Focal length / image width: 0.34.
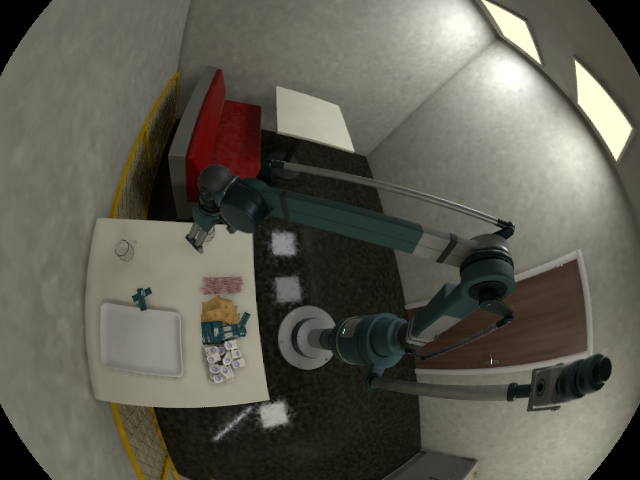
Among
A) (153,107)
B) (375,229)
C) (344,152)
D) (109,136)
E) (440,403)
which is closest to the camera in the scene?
(375,229)

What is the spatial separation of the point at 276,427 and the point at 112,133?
7.468ft

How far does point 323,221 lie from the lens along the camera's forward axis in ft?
1.48

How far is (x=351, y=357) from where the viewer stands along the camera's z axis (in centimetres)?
101.3

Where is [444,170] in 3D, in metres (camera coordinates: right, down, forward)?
(1.356, -0.757, 2.010)

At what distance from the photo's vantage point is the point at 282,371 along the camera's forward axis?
1526 mm

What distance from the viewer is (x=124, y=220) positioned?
0.69m

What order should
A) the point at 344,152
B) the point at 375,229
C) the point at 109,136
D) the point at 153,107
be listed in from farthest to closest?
the point at 344,152 > the point at 153,107 > the point at 109,136 > the point at 375,229

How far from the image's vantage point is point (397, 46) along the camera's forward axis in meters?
1.44

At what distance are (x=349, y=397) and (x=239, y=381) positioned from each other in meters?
1.47

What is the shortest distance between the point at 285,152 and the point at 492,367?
10.532ft

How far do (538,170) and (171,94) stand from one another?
11.221 ft

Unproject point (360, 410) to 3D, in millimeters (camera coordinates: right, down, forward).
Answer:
(403, 1695, 1663)

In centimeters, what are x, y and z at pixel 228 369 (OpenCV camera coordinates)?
(-36.0, 50.9, 69.4)

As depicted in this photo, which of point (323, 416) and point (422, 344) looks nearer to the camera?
point (422, 344)

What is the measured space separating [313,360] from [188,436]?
1.27 m

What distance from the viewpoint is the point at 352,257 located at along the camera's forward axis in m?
2.29

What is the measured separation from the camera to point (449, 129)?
1893 millimetres

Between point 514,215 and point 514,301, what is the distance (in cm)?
75.4

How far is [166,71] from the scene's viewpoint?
1.05 m

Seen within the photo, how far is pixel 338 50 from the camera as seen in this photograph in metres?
1.50

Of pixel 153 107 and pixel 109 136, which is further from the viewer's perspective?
pixel 153 107

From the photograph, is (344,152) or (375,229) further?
(344,152)
